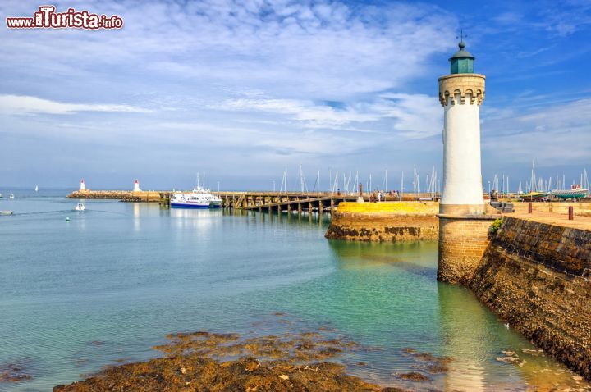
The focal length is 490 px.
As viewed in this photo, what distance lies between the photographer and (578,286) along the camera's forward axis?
1179cm

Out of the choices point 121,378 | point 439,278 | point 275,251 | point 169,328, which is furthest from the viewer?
point 275,251

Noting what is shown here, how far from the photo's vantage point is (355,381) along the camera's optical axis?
11.1 meters

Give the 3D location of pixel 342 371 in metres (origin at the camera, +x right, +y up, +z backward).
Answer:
(1.16, -4.30, -11.95)

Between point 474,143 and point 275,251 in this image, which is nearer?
point 474,143

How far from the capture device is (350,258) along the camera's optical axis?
32625 millimetres

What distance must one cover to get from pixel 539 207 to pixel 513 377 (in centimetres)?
2232

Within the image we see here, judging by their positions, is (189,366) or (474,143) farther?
(474,143)

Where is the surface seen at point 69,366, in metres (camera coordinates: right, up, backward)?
(-5.81, -4.40, -12.52)

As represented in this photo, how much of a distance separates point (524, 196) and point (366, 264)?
3932cm

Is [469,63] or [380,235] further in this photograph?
[380,235]

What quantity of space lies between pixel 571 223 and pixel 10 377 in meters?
17.2

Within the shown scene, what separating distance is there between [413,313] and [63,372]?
449 inches

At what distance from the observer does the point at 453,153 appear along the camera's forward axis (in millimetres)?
21953

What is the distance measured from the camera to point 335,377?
1129 centimetres

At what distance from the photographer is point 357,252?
35312mm

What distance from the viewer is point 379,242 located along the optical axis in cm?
4147

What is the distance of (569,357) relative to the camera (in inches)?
449

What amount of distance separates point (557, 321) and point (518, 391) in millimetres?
2723

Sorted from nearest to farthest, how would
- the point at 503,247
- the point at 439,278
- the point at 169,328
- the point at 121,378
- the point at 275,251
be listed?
the point at 121,378
the point at 169,328
the point at 503,247
the point at 439,278
the point at 275,251

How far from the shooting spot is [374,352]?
13367mm

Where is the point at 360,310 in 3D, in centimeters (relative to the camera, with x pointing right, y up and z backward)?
(244, -429, -1822)

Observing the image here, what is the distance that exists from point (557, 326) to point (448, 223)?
387 inches
